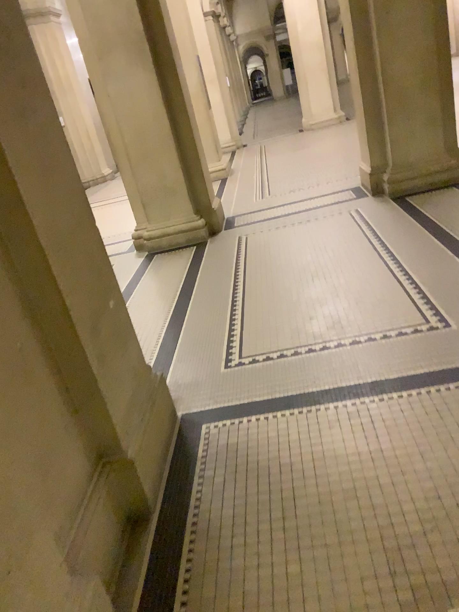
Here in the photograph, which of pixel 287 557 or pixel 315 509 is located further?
pixel 315 509

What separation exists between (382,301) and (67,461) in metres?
2.13

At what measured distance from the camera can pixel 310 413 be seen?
2.26 m

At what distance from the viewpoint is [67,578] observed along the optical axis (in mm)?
1350

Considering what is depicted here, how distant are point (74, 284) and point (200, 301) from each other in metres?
2.08

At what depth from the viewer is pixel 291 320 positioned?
3.16m

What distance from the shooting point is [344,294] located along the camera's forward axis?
131 inches

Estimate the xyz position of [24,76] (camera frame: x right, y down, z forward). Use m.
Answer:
(-0.66, -0.72, 1.63)

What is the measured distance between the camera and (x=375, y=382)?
2.37 metres

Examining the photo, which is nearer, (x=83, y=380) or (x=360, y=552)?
(x=360, y=552)

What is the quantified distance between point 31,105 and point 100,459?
4.13ft

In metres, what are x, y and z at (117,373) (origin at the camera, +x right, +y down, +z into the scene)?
(-0.44, 0.29, 2.03)

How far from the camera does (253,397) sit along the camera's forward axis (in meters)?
2.49

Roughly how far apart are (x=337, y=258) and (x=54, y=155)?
8.69ft

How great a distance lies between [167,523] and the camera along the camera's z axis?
6.13 feet

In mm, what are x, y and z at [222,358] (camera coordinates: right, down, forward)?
(-34, 342, 2920)

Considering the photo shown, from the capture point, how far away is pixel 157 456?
2172mm

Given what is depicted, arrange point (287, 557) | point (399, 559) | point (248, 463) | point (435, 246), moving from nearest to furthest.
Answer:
point (399, 559)
point (287, 557)
point (248, 463)
point (435, 246)

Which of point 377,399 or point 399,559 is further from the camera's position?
point 377,399

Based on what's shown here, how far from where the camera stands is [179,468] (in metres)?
2.13

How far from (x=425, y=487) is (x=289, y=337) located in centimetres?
135

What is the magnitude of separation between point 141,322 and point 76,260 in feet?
6.08

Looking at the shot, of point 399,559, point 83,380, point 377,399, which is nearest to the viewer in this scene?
point 399,559
